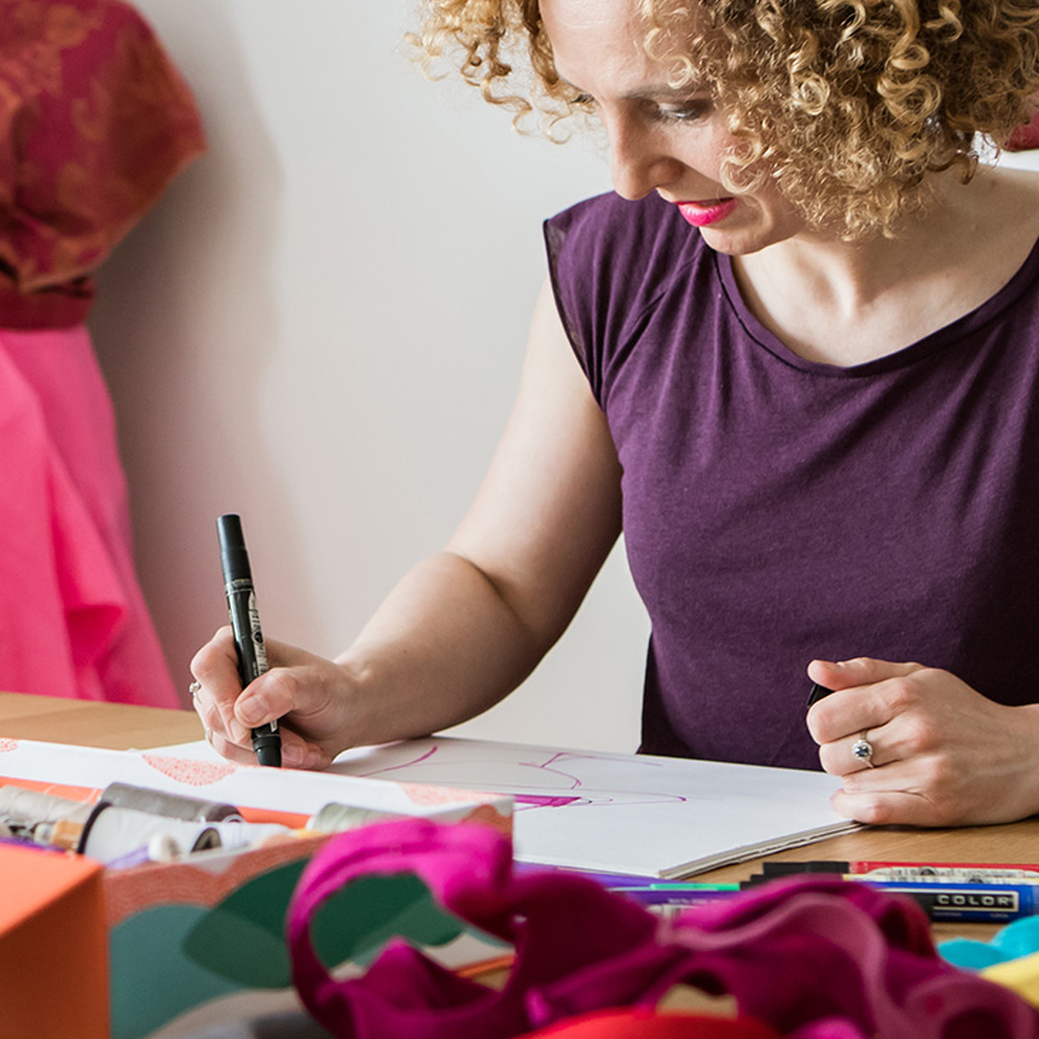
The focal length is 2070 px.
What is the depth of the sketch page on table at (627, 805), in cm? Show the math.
Endpoints: (340, 772), (851, 821)
True size: about 23.7 cm
Size in pixels = sqrt((851 - 340)^2 + (821 - 772)^2) = 513 px
Distance from the camera = focal length * true size / size in pixels = 2070 * 23.7 / 513 = 95.6 cm
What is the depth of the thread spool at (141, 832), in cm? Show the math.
Endpoints: (88, 820), (220, 846)
True size: about 4.3 cm
Size in pixels = sqrt((220 - 88)^2 + (846 - 820)^2) = 135 px
Distance from the camera = focal length * true size / size in pixels = 2070 * 4.3 / 135 = 65.9 cm
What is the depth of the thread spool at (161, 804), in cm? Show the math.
Endpoints: (101, 790), (241, 818)
True size: about 4.7 cm
Size in pixels = sqrt((241 - 101)^2 + (818 - 790)^2) = 143 px
Distance from the camera = focal length * true size / size in pixels = 2070 * 4.7 / 143 = 68.0 cm
